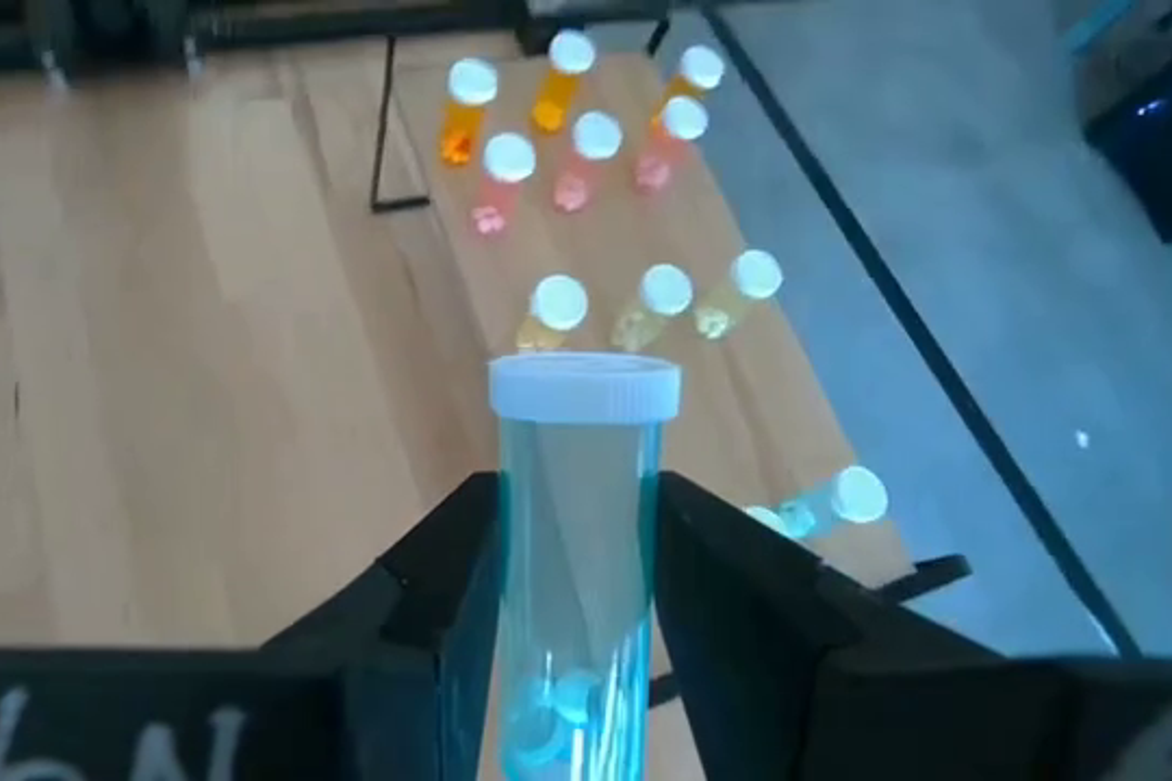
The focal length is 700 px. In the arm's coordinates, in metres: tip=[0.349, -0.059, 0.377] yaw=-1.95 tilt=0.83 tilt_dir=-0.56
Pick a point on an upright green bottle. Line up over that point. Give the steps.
Upright green bottle: at (587, 510)
Going straight down, the gripper lands at: (564, 503)
Gap right in the image ~ -0.001 m
Gap up in the image ~ -0.005 m
Image right, in the arm's axes = (cos(yaw), sin(yaw)) = (cos(-1.95), sin(-1.95)) = (-0.370, -0.929)
Image up, in the arm's axes = (-sin(yaw), cos(yaw)) = (0.929, -0.370)
Move = gap right * image right + gap up * image up = -0.001 * (-0.370, -0.929) + (-0.005) * (0.929, -0.370) = (-0.004, 0.003) m
New position = tip + move = (0.349, -0.059) + (-0.004, 0.003) = (0.345, -0.056) m
Length of the move = sqrt((-0.004)**2 + 0.003**2) = 0.005 m
Lined up already (within 0.02 m)? 0.005 < 0.02, so yes
